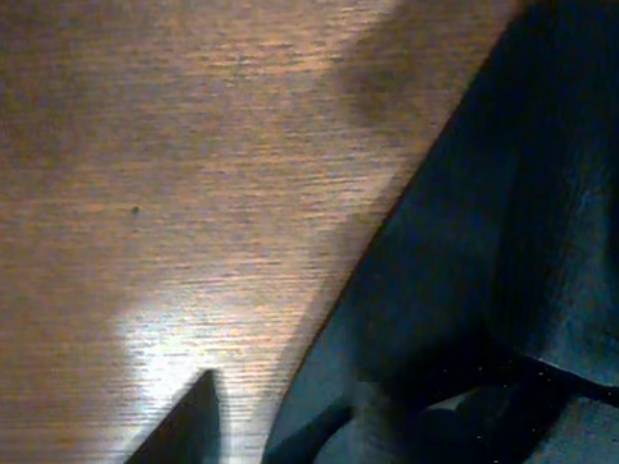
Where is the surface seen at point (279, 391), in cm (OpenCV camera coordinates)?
(-1.0, 5.2, 16.3)

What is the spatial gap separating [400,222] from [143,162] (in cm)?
6.6

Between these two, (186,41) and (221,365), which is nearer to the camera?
(186,41)

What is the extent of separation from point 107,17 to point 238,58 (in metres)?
0.03

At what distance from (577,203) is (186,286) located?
10.0 cm

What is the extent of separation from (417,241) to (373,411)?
58 mm

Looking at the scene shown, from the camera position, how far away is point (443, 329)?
14.1 cm

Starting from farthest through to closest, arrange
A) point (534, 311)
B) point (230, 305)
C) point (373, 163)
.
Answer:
point (230, 305) > point (373, 163) > point (534, 311)

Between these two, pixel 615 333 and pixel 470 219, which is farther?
pixel 470 219

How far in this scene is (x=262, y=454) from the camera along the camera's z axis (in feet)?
0.59

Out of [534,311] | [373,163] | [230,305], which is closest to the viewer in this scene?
[534,311]

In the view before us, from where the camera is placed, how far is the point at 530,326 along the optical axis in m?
0.09

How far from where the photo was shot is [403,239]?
127 mm

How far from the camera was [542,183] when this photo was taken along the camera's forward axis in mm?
89

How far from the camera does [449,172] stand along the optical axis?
0.12 meters

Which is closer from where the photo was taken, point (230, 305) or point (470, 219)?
point (470, 219)

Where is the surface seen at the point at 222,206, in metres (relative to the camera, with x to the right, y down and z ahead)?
(-0.022, -0.007, 0.126)

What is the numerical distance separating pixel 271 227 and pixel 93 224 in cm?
4.8

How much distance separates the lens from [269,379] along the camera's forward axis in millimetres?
159

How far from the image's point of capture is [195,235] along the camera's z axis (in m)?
0.13

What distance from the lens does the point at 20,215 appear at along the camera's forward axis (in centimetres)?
12.8

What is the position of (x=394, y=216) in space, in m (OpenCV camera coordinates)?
(0.021, -0.004, 0.125)

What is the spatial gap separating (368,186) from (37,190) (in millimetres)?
85
